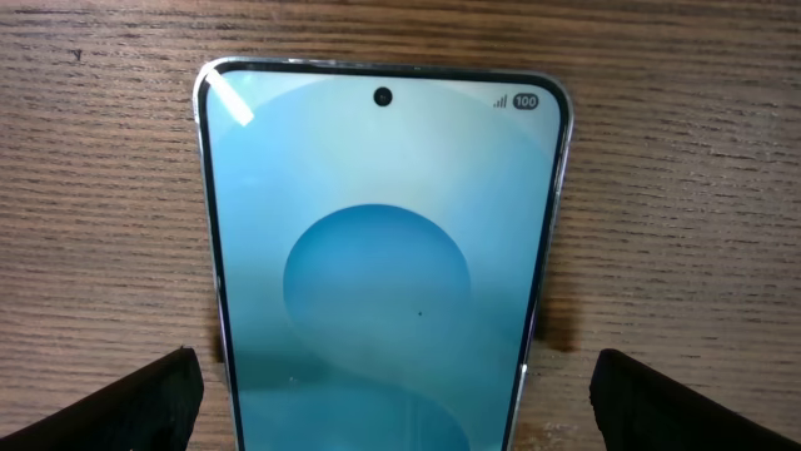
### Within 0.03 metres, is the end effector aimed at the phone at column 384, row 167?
No.

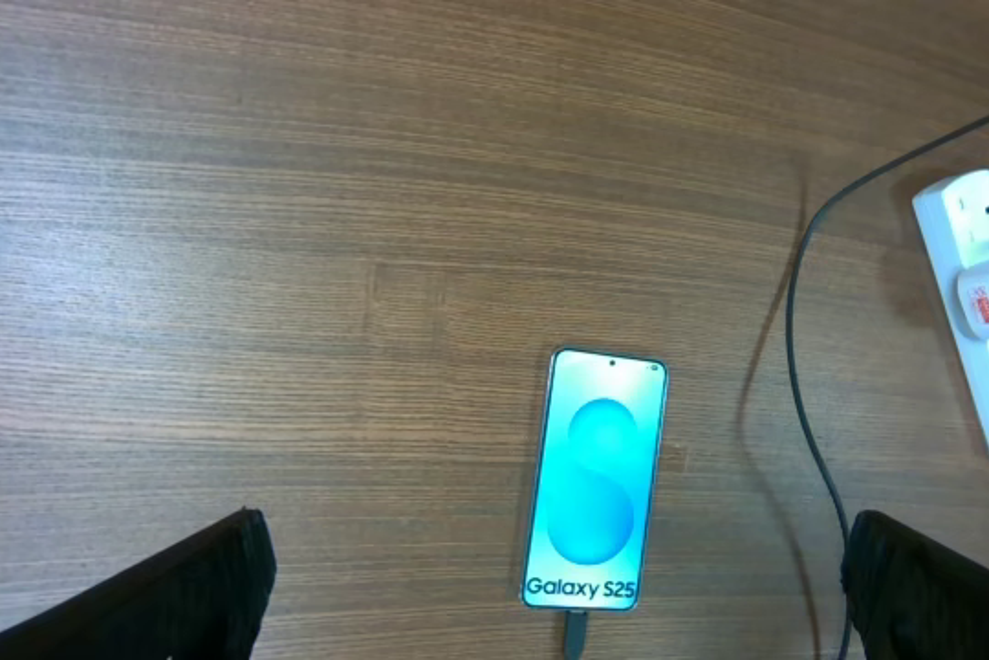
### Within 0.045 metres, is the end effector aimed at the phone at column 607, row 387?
No.

